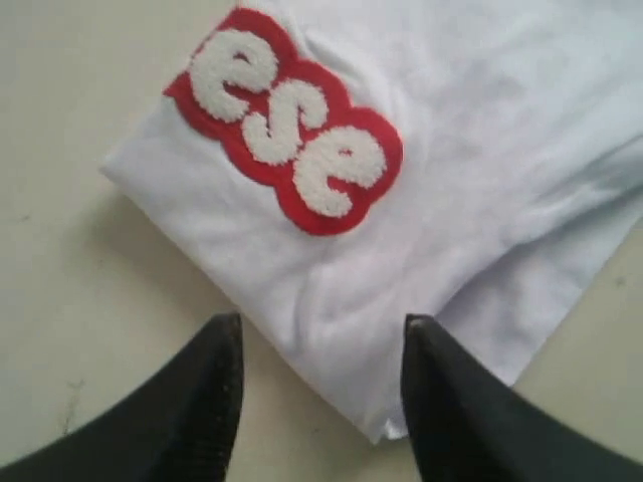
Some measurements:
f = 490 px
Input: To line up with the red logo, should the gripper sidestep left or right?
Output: Left
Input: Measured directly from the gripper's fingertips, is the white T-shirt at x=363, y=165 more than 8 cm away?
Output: Yes
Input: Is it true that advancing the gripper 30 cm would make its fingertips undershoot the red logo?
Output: No
